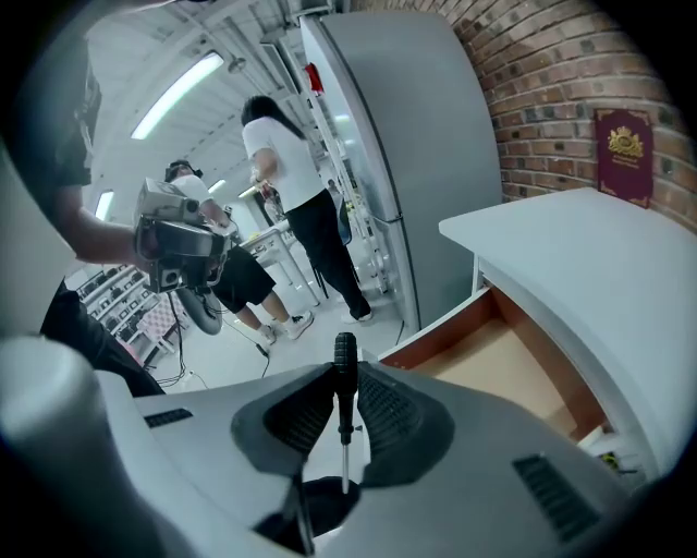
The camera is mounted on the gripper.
farthest of pixel column 468, row 315 and the grey cabinet at pixel column 419, row 154 ... The grey cabinet at pixel column 419, row 154
closer to viewer the screwdriver at pixel column 345, row 376 vs pixel column 436, row 300 ... The screwdriver at pixel column 345, row 376
viewer distance to pixel column 277, row 342 ... 1280 millimeters
distance between the grey cabinet at pixel column 419, row 154 and the screwdriver at pixel column 345, row 376 ... 630 millimeters
3D dist pixel column 279, row 138 to pixel column 468, row 315 ... 922 millimeters
